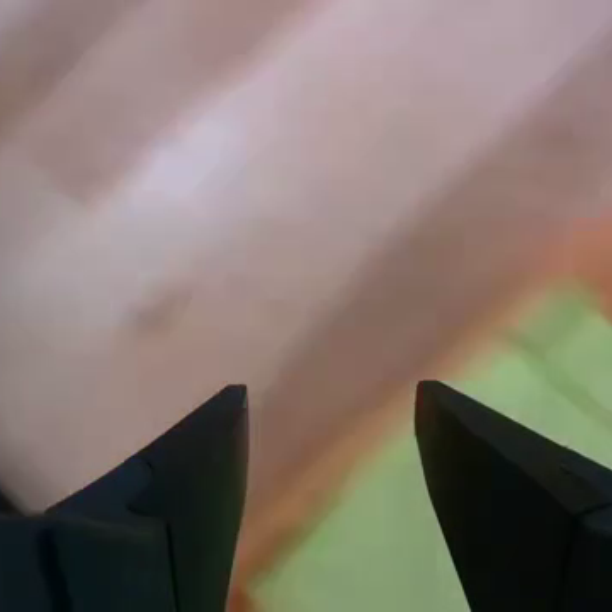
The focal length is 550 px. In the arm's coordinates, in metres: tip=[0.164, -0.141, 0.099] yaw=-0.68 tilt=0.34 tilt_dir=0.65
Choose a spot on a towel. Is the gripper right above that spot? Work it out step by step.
Towel: at (385, 538)
Going straight down, the gripper lands at: (282, 352)
Error right in the image ≈ 0.042 m
Error up in the image ≈ -0.079 m
Image right, in the arm's axes = (cos(yaw), sin(yaw)) = (cos(-0.68), sin(-0.68)) = (0.778, -0.629)
Image up, in the arm's axes = (-sin(yaw), cos(yaw)) = (0.629, 0.778)
Move = error right · image right + error up · image up = 0.042 · (0.778, -0.629) + (-0.079) · (0.629, 0.778) = (-0.017, -0.088) m
Goal = tip + move = (0.164, -0.141) + (-0.017, -0.088) = (0.147, -0.229) m
Distance to move = √((-0.017)² + (-0.088)²) = 0.090 m
Lined up (within 0.02 m)? 0.090 ≥ 0.02, so no
